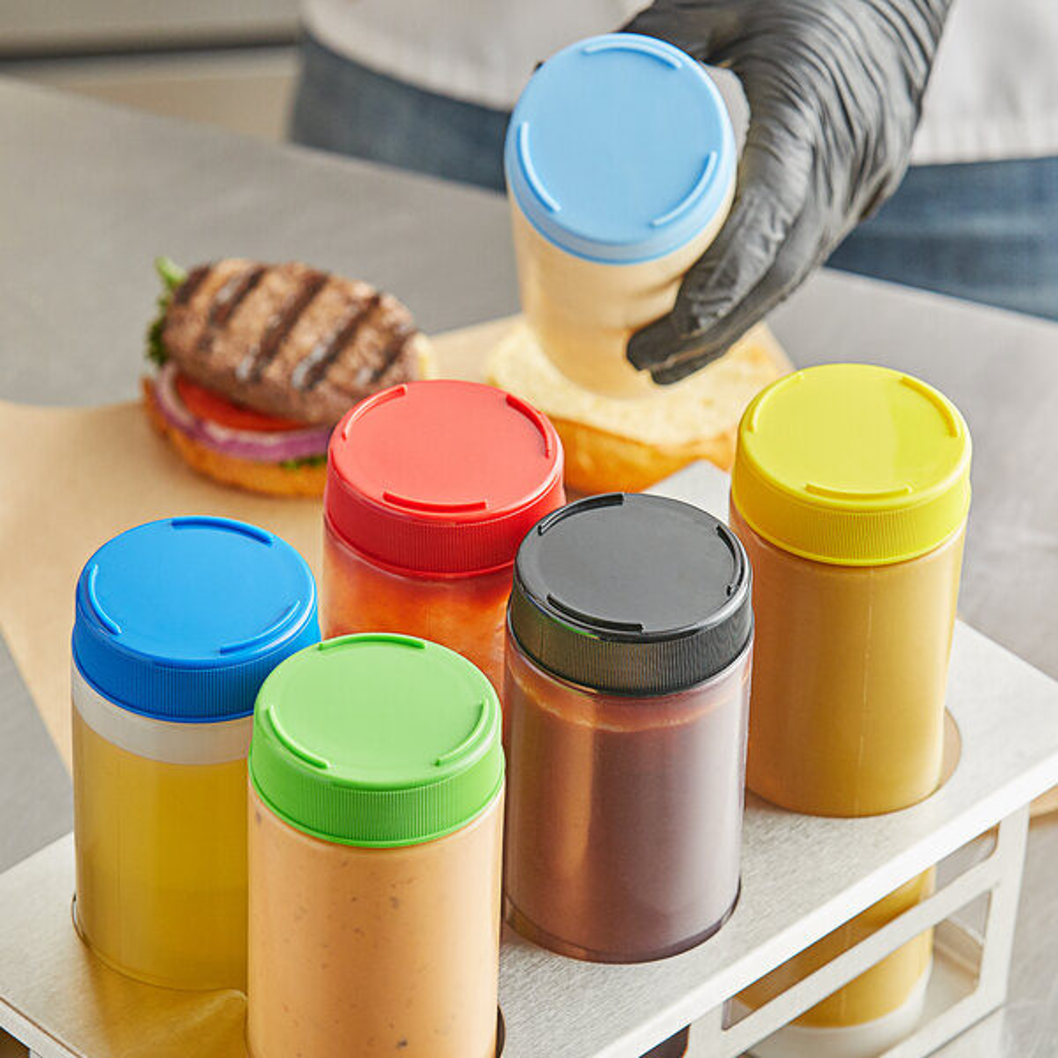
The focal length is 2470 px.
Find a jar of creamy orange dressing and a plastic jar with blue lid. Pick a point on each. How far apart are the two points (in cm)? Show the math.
Jar of creamy orange dressing: at (852, 640), depth ≈ 70.3 cm
Plastic jar with blue lid: at (175, 739), depth ≈ 64.9 cm
Difference in the image plane ≈ 18.6 cm
Depth difference = 70.3 - 64.9 = 5.4 cm
Straight-line distance = √(difference in the image plane² + depth difference²) = √(18.6² + 5.4²) = 19.4 cm
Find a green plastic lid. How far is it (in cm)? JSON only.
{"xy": [376, 741], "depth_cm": 61.1}
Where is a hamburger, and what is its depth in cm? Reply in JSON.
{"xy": [270, 367], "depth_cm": 106.4}
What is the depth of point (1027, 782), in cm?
76.0
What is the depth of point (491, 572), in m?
0.685
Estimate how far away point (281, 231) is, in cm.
126.3
